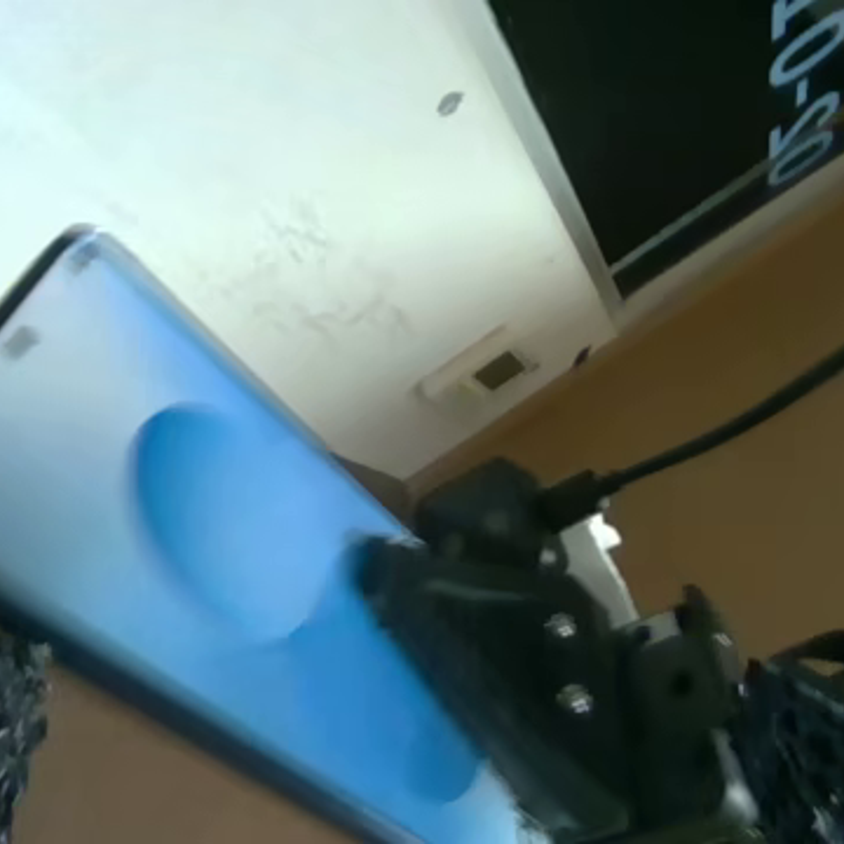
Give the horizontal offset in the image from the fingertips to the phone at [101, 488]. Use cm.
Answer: left 4.8 centimetres
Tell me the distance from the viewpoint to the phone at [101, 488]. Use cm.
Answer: 12.3 centimetres
